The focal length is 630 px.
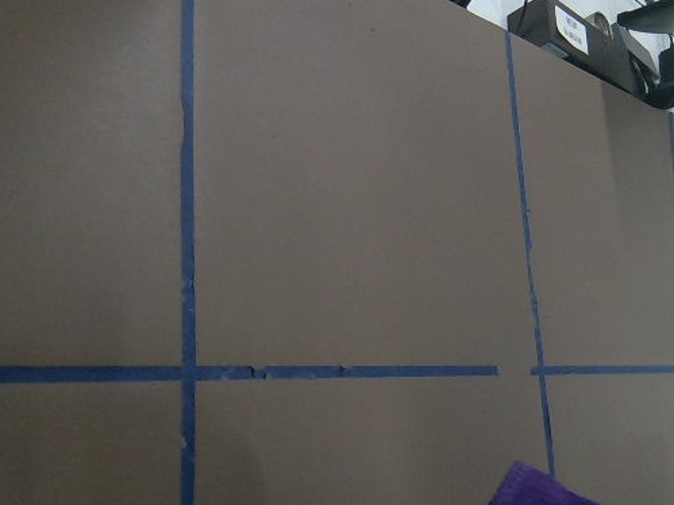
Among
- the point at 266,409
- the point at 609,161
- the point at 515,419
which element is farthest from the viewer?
the point at 609,161

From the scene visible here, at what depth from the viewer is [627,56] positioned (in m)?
1.07

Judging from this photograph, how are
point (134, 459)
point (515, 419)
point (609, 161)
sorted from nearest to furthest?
point (134, 459) → point (515, 419) → point (609, 161)

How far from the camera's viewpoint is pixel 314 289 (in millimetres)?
489

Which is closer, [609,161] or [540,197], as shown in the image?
[540,197]

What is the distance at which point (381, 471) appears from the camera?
490mm

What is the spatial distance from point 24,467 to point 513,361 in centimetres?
45.0

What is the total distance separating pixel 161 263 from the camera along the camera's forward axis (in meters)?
0.42

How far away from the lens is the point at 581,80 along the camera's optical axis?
0.84m

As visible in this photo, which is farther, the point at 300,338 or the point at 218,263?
the point at 300,338

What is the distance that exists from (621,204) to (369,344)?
501 millimetres

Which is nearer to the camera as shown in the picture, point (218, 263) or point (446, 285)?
point (218, 263)

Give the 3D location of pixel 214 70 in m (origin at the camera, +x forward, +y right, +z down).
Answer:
(0.479, -0.092, -0.136)

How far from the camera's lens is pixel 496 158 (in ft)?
2.24

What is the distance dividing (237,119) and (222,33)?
2.75 inches

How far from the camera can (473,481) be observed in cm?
55.2

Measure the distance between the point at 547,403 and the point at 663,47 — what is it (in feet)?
3.29

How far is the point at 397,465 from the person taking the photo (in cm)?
50.1

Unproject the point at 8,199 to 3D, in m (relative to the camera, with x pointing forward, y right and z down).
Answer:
(0.368, -0.191, -0.031)

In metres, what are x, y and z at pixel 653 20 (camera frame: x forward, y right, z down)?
(0.878, 0.436, -0.320)

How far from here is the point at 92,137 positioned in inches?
16.05

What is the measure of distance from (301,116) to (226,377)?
224 mm

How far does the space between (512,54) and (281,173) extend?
393 millimetres
